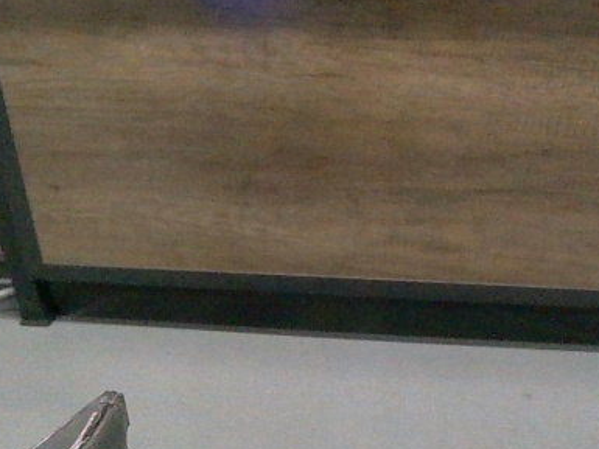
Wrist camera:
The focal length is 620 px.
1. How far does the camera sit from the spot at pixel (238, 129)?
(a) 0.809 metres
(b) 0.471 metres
a
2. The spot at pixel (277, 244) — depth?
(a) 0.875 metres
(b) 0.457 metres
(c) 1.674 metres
a
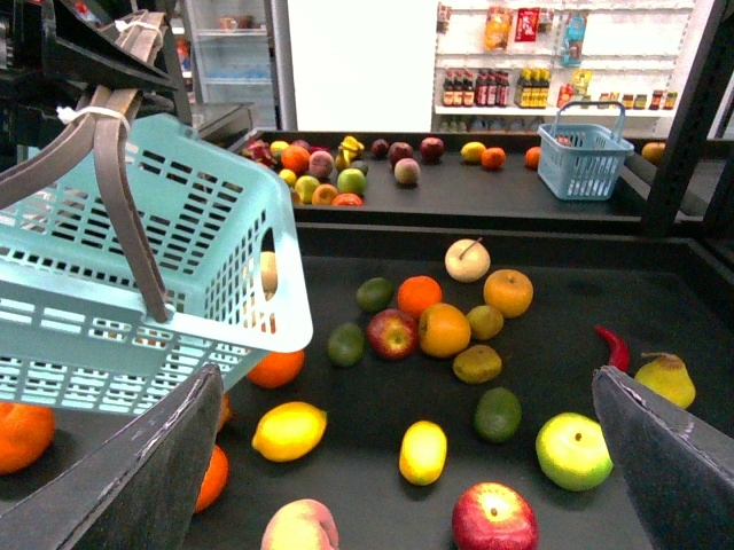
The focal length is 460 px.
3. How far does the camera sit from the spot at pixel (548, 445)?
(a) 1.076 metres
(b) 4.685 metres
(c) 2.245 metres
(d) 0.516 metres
d
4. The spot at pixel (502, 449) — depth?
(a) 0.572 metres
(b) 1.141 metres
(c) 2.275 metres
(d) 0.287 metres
a
